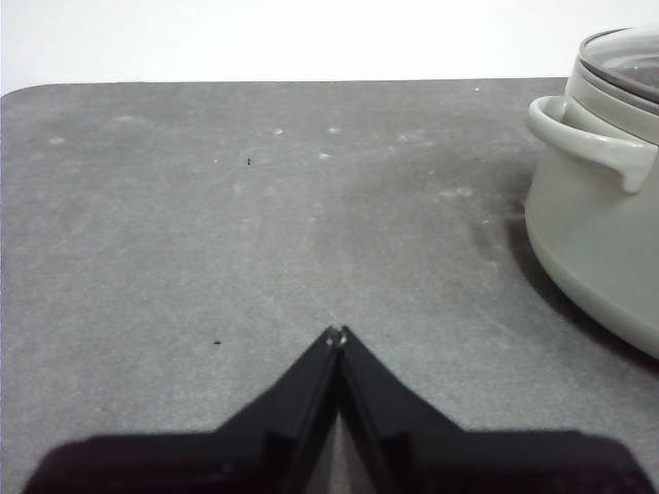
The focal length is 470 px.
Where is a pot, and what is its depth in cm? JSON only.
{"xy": [602, 196], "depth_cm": 24.0}
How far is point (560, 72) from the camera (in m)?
0.732
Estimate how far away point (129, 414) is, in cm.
23.2
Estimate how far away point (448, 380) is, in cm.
25.3
